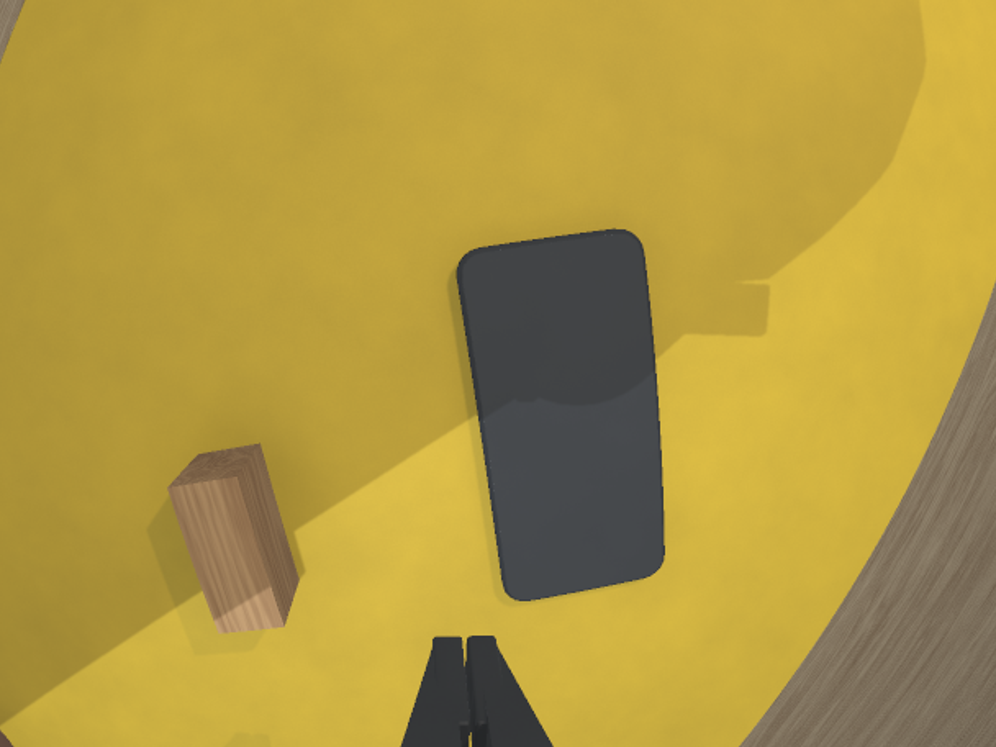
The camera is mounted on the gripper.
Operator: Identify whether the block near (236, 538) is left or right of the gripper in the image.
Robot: Left.
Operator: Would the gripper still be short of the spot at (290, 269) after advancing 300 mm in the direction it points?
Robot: No.
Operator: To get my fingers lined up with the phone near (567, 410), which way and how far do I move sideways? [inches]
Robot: Right by 2.0 in.
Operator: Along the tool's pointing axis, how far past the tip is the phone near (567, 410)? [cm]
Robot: 13.2 cm.
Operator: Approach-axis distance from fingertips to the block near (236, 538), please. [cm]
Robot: 10.1 cm.
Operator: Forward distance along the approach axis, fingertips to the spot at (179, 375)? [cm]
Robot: 14.0 cm.
